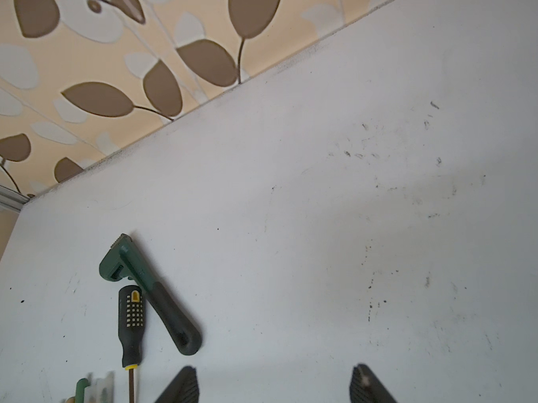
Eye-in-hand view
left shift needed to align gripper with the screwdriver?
yep
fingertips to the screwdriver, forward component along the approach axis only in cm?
approx. 20.5 centimeters
